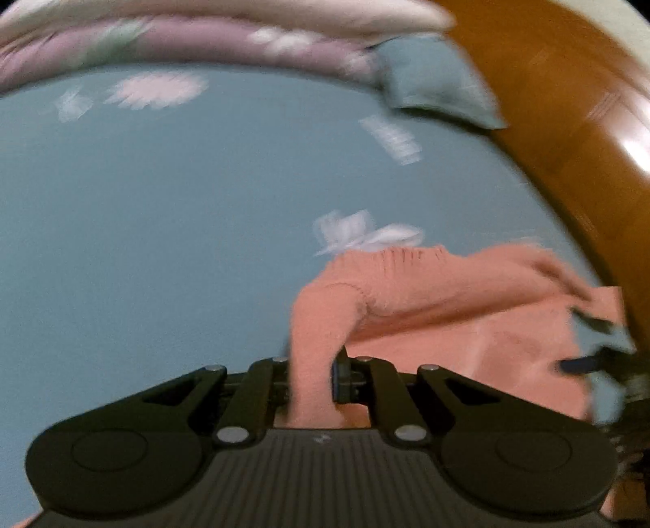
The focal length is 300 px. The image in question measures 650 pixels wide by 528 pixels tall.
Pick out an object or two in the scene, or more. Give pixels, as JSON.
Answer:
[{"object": "sweater", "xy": [447, 313]}]

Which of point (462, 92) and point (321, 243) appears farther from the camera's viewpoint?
point (462, 92)

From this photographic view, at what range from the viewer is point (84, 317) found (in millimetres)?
146

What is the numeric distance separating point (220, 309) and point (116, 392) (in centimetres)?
8.8

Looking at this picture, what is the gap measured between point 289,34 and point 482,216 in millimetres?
529

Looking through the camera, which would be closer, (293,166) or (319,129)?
(293,166)

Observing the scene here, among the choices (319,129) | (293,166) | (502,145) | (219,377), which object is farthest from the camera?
(502,145)

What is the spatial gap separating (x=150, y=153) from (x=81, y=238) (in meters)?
0.12

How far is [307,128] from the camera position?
0.39 m

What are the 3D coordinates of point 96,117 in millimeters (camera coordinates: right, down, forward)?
(-279, -193, 258)

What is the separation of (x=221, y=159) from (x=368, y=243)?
0.17m

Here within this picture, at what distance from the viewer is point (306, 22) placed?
1.596ft

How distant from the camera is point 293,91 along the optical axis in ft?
1.53

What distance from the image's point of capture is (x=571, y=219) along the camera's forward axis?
60.8 cm

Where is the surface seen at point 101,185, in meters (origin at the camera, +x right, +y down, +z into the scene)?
(-0.196, -0.078, 0.208)

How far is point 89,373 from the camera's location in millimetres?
129

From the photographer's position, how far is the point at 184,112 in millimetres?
318

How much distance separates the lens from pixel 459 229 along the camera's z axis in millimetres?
368
